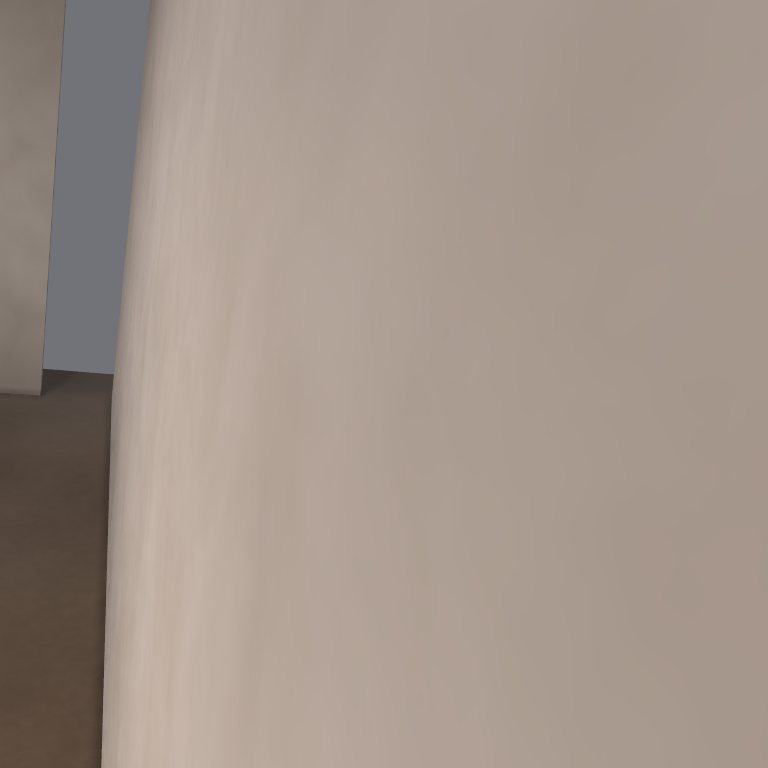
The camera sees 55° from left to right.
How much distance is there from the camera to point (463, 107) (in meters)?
0.255

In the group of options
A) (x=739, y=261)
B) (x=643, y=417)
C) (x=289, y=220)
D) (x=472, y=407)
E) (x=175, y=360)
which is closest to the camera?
(x=739, y=261)

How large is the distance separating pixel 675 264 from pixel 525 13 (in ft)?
0.361

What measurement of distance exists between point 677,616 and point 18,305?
179.74 inches

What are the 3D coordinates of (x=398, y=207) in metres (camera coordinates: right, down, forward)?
(0.006, -0.073, 0.304)

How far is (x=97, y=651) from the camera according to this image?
2555mm

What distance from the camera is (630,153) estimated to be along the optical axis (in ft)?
0.560

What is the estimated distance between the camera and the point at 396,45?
0.323 metres

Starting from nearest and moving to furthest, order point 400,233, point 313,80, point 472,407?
1. point 472,407
2. point 400,233
3. point 313,80

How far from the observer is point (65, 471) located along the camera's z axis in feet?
11.914

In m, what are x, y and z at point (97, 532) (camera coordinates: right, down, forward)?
(-1.248, 0.647, 3.210)

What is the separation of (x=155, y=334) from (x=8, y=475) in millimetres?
2412

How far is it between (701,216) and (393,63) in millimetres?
214

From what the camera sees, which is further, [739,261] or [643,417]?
[643,417]

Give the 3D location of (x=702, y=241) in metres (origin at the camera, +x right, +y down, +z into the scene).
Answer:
(0.064, -0.029, 0.148)

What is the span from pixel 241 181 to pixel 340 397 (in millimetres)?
391

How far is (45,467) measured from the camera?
3.627m

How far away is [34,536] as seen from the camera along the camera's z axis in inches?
121.66

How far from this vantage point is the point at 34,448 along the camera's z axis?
378.0 cm

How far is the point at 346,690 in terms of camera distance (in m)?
0.315

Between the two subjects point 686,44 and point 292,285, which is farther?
point 292,285

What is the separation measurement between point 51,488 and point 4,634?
3.369 ft

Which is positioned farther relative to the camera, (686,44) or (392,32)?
(392,32)
